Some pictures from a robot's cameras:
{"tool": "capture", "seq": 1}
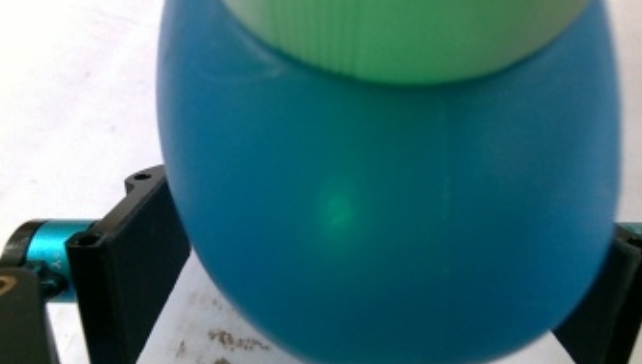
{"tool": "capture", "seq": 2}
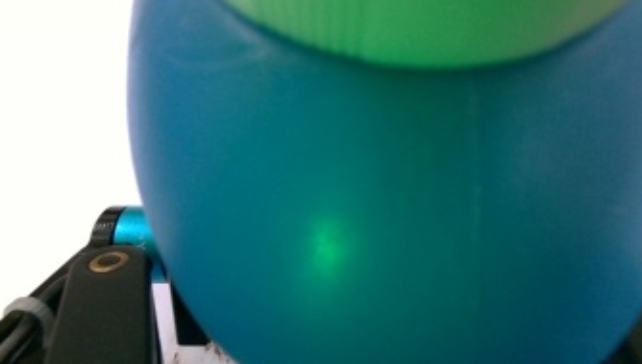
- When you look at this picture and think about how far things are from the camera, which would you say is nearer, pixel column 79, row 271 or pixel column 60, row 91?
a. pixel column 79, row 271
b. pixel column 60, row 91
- a
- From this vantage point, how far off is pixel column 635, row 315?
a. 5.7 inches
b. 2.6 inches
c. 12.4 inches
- b
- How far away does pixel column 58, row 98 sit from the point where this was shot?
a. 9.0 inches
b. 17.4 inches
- a
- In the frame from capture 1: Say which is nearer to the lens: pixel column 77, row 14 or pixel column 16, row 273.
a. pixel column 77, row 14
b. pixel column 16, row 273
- b
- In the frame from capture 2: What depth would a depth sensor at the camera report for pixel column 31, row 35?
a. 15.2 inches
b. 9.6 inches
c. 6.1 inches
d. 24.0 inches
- b
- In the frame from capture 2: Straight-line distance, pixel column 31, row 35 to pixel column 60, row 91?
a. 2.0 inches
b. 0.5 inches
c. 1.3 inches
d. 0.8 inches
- a
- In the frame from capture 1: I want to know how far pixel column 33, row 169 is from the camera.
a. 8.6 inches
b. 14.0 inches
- a
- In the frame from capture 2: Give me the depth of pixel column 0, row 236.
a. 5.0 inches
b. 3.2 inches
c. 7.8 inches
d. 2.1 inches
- c
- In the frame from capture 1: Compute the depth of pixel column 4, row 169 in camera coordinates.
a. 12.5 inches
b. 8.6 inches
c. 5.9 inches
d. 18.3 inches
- b
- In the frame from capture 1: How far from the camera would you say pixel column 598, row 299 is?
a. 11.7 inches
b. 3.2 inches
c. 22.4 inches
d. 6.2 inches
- b
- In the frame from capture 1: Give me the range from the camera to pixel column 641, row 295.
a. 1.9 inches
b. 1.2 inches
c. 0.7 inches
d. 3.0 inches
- d
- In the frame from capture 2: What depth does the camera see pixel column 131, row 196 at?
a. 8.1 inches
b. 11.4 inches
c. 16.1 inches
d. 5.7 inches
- a
